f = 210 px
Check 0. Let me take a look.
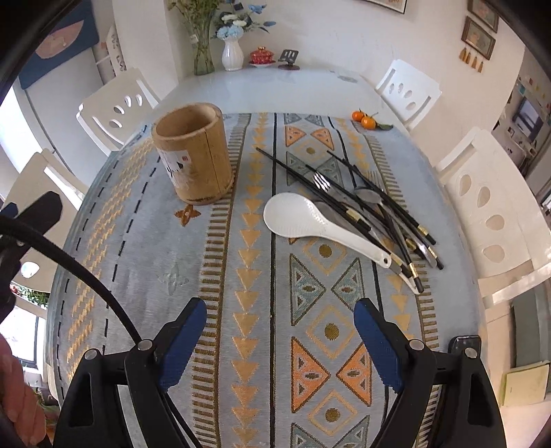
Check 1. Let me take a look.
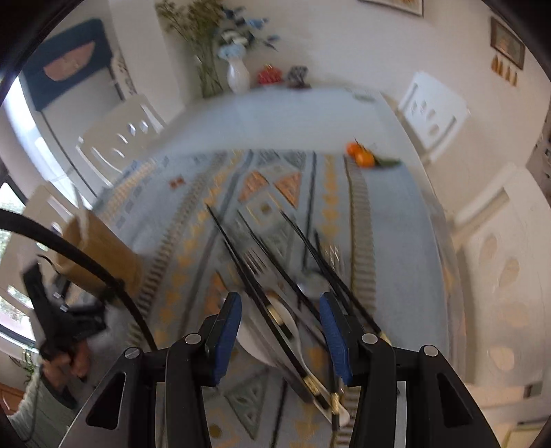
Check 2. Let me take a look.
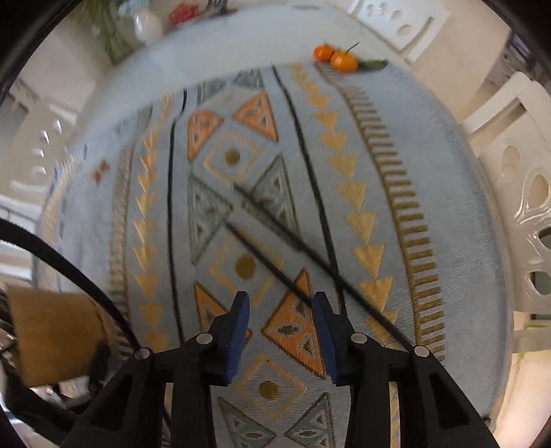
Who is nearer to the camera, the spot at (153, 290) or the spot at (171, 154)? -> spot at (153, 290)
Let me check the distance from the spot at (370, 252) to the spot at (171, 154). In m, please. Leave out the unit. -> 0.213
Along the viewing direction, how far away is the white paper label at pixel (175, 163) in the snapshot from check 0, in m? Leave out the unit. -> 0.224
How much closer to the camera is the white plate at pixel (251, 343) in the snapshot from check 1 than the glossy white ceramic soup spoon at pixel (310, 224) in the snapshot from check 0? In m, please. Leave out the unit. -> 0.051
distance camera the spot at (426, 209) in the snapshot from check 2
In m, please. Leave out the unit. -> 0.157
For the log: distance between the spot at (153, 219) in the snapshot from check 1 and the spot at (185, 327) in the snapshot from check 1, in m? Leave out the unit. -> 0.209
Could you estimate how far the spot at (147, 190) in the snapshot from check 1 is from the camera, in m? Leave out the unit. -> 0.378
